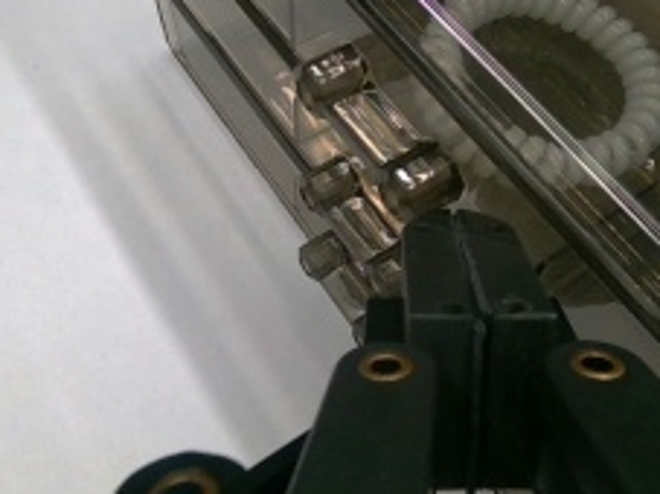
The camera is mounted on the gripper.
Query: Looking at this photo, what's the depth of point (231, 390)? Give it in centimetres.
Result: 17.4 centimetres
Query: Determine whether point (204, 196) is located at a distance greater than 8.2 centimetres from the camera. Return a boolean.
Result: true
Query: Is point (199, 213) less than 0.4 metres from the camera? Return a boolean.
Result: true
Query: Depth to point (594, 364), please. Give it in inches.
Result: 2.7 inches
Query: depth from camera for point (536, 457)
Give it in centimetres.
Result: 7.5 centimetres
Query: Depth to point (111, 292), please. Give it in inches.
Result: 7.3 inches
